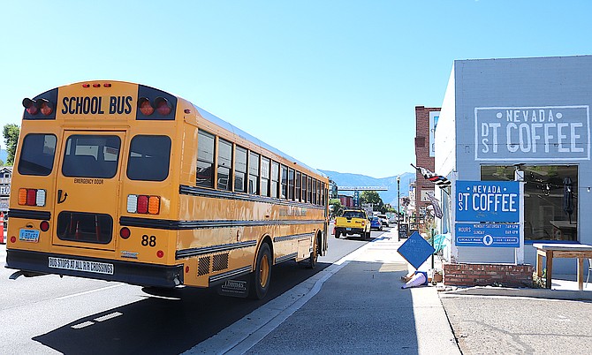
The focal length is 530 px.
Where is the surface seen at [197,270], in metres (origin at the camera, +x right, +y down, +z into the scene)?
(-1.24, 1.17, 6.70)

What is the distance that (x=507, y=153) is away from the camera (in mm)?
12234

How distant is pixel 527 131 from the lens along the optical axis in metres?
12.2

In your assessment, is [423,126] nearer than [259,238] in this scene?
No

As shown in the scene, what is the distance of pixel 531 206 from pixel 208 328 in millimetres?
8809

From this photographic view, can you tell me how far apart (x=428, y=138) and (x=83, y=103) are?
42.4 metres

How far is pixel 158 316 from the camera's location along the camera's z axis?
307 inches

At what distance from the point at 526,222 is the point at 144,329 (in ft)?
30.4

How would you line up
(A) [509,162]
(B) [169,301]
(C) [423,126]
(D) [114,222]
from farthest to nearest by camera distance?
(C) [423,126] > (A) [509,162] > (B) [169,301] > (D) [114,222]

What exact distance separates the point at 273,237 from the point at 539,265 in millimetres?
5221

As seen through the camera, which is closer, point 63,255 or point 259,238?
point 63,255

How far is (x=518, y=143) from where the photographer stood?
1221 cm

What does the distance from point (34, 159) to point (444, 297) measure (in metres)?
6.74

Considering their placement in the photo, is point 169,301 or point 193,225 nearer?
point 193,225

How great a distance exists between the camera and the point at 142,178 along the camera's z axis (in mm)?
6340

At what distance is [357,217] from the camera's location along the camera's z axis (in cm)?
3228

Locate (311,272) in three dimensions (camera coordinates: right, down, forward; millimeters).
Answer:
(399, 2450, 13758)

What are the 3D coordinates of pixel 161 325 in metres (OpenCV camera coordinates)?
(-1.84, 2.02, 7.29)

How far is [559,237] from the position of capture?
12328mm

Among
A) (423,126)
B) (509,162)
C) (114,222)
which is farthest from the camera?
(423,126)

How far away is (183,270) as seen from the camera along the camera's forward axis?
6.34m

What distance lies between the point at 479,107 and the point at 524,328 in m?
6.70

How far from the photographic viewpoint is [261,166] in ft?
30.3
